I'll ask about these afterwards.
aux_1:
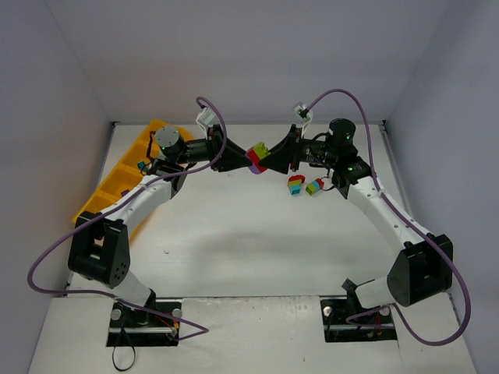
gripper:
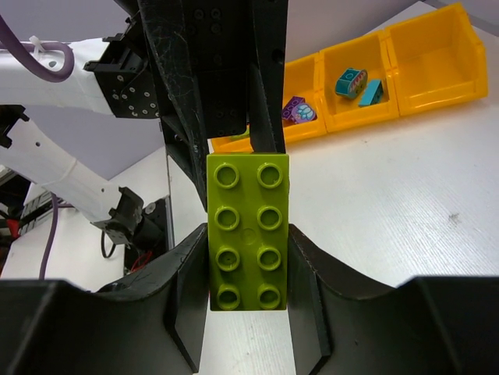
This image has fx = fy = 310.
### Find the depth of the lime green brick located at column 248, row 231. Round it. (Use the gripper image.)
about 12 cm

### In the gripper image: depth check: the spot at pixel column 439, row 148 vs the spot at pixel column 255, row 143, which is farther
the spot at pixel column 439, row 148

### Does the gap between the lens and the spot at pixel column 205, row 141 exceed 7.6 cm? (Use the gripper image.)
yes

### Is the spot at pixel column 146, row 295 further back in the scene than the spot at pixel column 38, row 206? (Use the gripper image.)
no

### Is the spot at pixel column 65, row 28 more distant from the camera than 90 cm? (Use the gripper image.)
no

